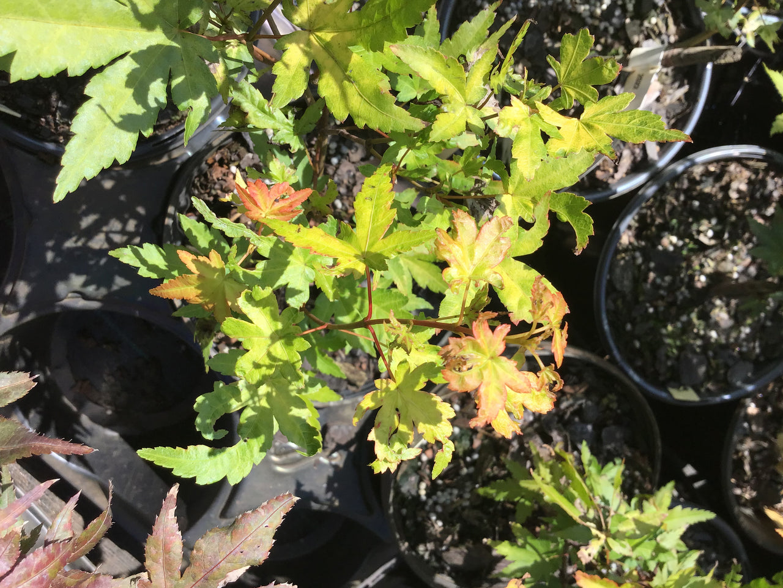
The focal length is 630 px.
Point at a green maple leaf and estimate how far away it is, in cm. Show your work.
Location: (365, 231)
Endpoints: (290, 242), (432, 231)
Size in the image = sqrt((432 - 290)**2 + (242 - 231)**2) = 142 px
Real size ~ 5.8 cm
Depth = focal length * real size / size in the image = 630 * 5.8 / 142 = 25.7 cm
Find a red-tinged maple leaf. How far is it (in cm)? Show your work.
Location: (494, 378)
Endpoints: (453, 337), (536, 411)
Size in the image = sqrt((536 - 453)**2 + (411 - 337)**2) = 111 px
Real size ~ 4.4 cm
Depth = focal length * real size / size in the image = 630 * 4.4 / 111 = 25.0 cm
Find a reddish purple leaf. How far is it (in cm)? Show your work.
Location: (92, 532)
Endpoints: (71, 560), (111, 483)
Size in the image = sqrt((111 - 71)**2 + (560 - 483)**2) = 87 px
Real size ~ 3.7 cm
Depth = focal length * real size / size in the image = 630 * 3.7 / 87 = 26.8 cm
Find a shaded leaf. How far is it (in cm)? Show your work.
Location: (579, 70)
Endpoints: (572, 108), (586, 29)
Size in the image = sqrt((586 - 572)**2 + (108 - 29)**2) = 80 px
Real size ~ 3.4 cm
Depth = focal length * real size / size in the image = 630 * 3.4 / 80 = 26.8 cm
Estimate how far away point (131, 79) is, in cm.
25.6
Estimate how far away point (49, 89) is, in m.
0.40
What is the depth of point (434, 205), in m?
0.31
